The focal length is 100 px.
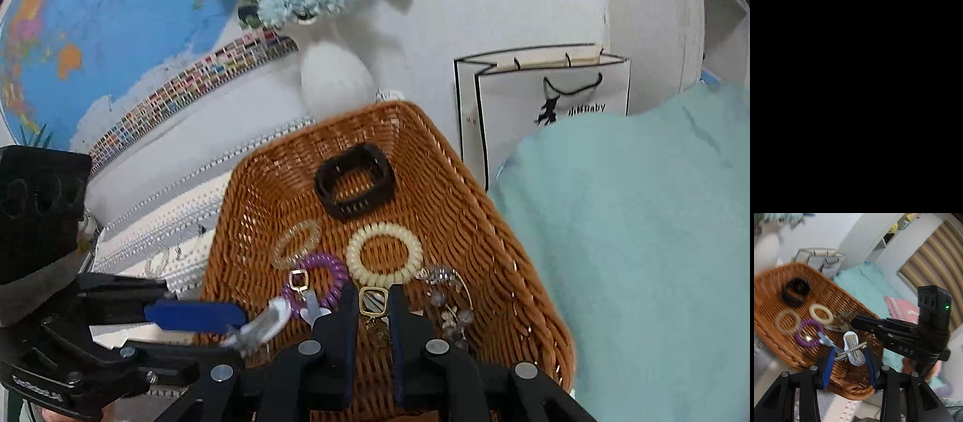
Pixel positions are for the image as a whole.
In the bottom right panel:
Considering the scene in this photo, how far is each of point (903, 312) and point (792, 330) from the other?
2.099ft

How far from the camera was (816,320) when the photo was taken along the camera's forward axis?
0.177m

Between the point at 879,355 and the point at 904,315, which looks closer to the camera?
the point at 879,355

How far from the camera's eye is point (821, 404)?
0.111 m

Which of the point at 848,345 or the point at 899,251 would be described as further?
the point at 899,251

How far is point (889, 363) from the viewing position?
1.251ft

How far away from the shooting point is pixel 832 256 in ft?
1.438

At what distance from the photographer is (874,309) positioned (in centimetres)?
42.6

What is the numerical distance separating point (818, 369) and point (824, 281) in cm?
20.5

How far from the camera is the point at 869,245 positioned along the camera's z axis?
1.814 feet

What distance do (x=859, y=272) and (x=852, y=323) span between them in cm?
56.5

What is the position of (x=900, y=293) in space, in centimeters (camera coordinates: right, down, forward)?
(58.3, -34.2, 126.2)

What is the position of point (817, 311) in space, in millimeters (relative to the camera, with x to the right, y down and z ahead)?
(-87, -14, 200)

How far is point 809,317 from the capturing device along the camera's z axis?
0.584 ft

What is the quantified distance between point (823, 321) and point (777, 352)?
11.4cm

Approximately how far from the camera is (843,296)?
228 mm

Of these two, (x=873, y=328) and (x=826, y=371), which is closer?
(x=826, y=371)
